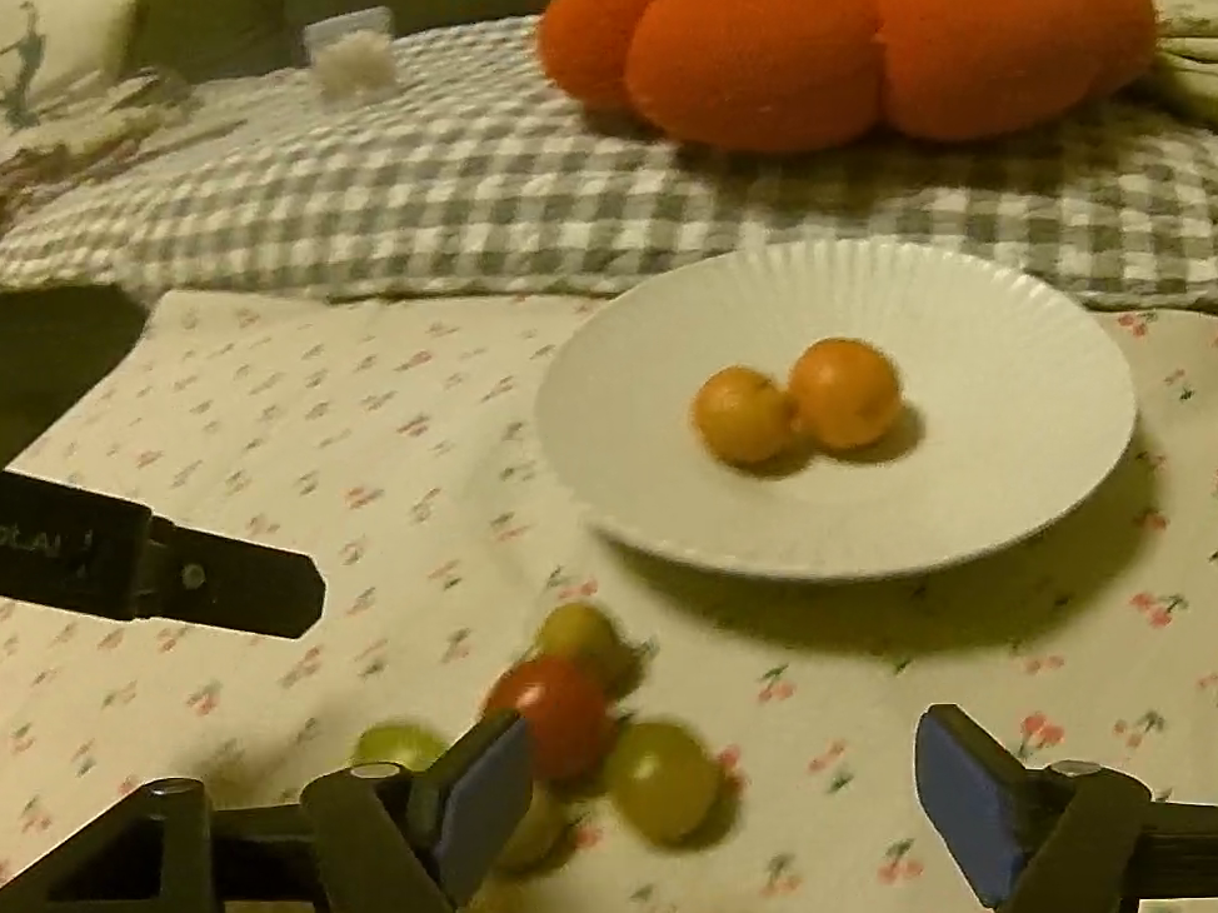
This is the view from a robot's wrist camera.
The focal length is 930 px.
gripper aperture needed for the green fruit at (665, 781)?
roughly 0.03 m
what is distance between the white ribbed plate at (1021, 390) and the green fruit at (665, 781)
roughly 0.20 m
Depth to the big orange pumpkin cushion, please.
roughly 0.39 m
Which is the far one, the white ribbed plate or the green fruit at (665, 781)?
the white ribbed plate
